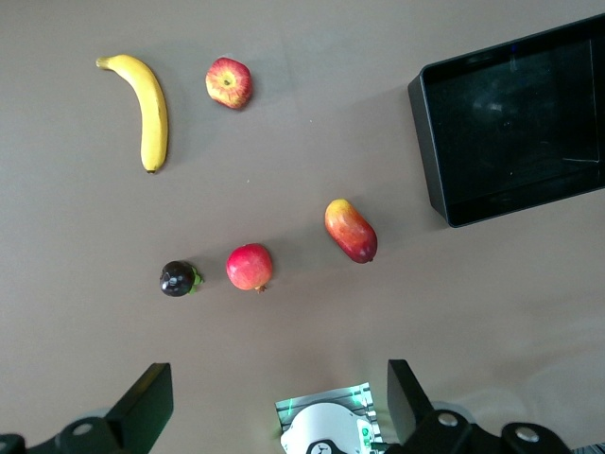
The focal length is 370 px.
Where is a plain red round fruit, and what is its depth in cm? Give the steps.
Pixel: (249, 265)
Endpoints: (226, 268), (271, 268)
Size in pixels = 271 - 226 = 45 px
True size ≈ 7.6 cm
Depth = focal length * true size / size in pixels = 370 * 7.6 / 45 = 62.5 cm
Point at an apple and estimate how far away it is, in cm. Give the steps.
Pixel: (228, 76)
Endpoints: (208, 72), (251, 93)
Size in pixels = sqrt((251 - 208)^2 + (93 - 72)^2) = 48 px
True size ≈ 6.9 cm
Depth = focal length * true size / size in pixels = 370 * 6.9 / 48 = 53.2 cm
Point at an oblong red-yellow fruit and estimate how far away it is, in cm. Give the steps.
Pixel: (352, 232)
Endpoints: (328, 205), (374, 258)
Size in pixels = sqrt((374 - 328)^2 + (258 - 205)^2) = 70 px
True size ≈ 12.0 cm
Depth = focal length * true size / size in pixels = 370 * 12.0 / 70 = 63.4 cm
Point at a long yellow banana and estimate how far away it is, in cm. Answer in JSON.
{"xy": [129, 66], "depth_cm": 56.2}
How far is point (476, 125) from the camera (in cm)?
61.8
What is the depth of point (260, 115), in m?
0.610
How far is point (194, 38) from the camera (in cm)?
58.0
